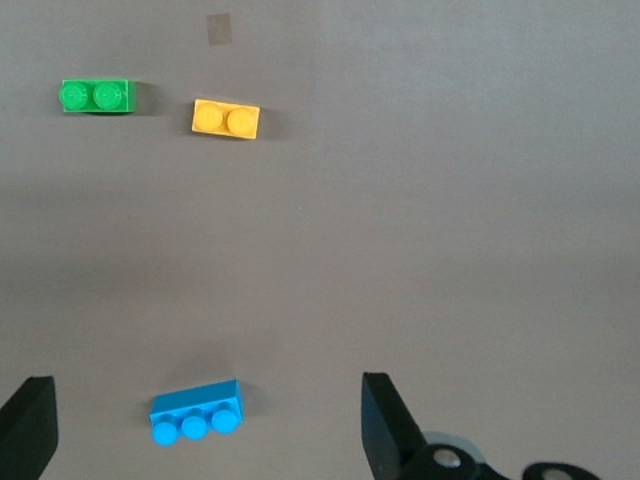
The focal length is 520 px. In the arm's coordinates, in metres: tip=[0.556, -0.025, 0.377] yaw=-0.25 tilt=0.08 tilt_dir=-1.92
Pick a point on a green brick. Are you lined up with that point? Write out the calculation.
Green brick: at (82, 96)
Where the gripper would land: (237, 187)
Offset right in the picture ≈ -0.139 m
Offset up in the picture ≈ 0.097 m
Picture right, in the arm's axes = (cos(yaw), sin(yaw)) = (cos(-0.25), sin(-0.25)) = (0.969, -0.247)
Picture up, in the arm's axes = (-sin(yaw), cos(yaw)) = (0.247, 0.969)
Move = offset right · picture right + offset up · picture up = -0.139 · (0.969, -0.247) + 0.097 · (0.247, 0.969) = (-0.111, 0.128) m
Goal = tip + move = (0.556, -0.025) + (-0.111, 0.128) = (0.445, 0.103) m
Length of the move = √((-0.111)² + 0.128²) = 0.169 m
Lined up (within 0.02 m)? 0.169 ≥ 0.02, so no
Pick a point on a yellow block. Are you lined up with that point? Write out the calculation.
Yellow block: at (220, 119)
Where the gripper would land: (237, 187)
Offset right in the picture ≈ -0.012 m
Offset up in the picture ≈ 0.072 m
Picture right, in the arm's axes = (cos(yaw), sin(yaw)) = (cos(-0.25), sin(-0.25)) = (0.969, -0.247)
Picture up, in the arm's axes = (-sin(yaw), cos(yaw)) = (0.247, 0.969)
Move = offset right · picture right + offset up · picture up = -0.012 · (0.969, -0.247) + 0.072 · (0.247, 0.969) = (0.006, 0.073) m
Goal = tip + move = (0.556, -0.025) + (0.006, 0.073) = (0.562, 0.048) m
Length of the move = √(0.006² + 0.073²) = 0.073 m
Lined up (within 0.02 m)? 0.073 ≥ 0.02, so no
